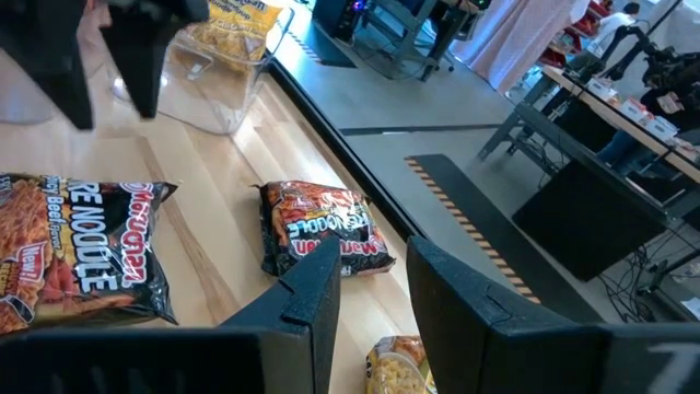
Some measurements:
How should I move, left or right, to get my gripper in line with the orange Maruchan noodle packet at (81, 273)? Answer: Left.
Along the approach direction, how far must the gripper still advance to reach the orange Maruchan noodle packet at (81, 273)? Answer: 8.8 centimetres.
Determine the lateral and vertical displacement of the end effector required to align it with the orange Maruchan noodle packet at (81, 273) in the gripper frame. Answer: 17.1 centimetres to the left; 6.2 centimetres down.
